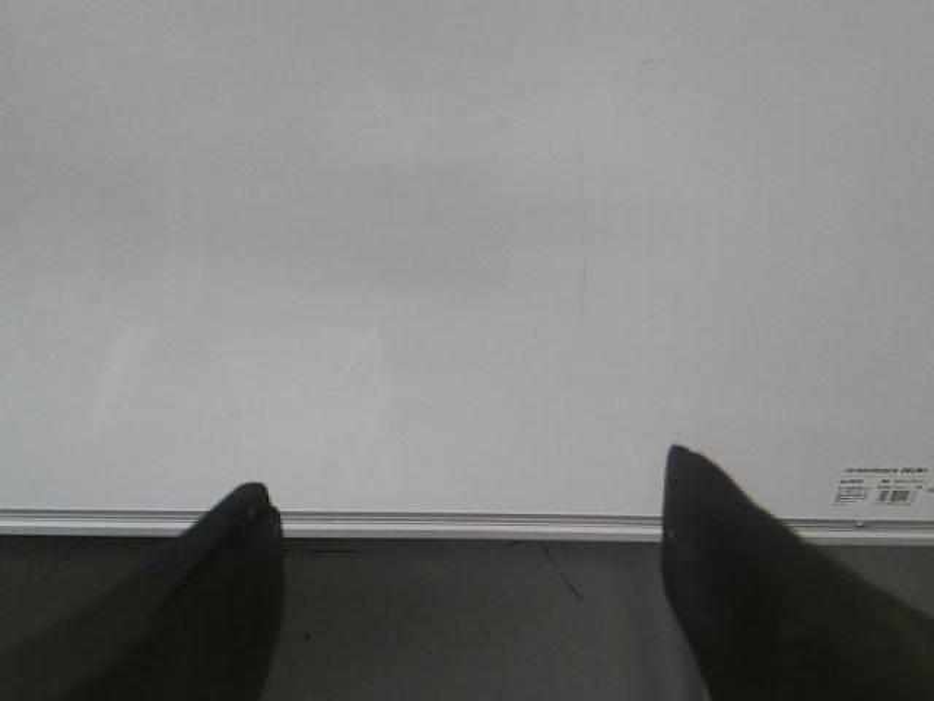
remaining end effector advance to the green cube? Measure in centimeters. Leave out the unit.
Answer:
Not found.
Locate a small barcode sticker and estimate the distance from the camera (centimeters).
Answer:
(883,488), 40.4 centimeters
